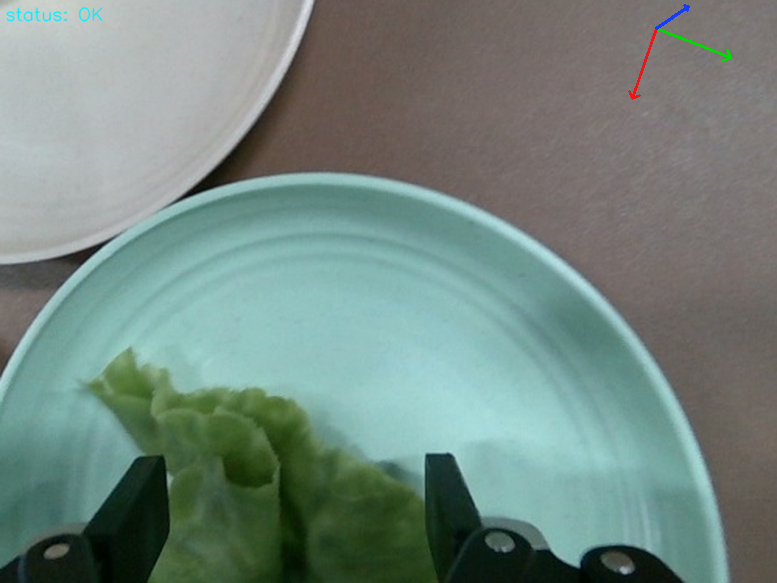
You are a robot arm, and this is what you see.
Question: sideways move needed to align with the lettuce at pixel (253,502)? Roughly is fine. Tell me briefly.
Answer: Estimate: 0.01 m left.

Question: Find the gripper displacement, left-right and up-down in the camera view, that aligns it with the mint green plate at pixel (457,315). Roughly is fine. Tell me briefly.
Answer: About 0.04 m right and 0.04 m up.

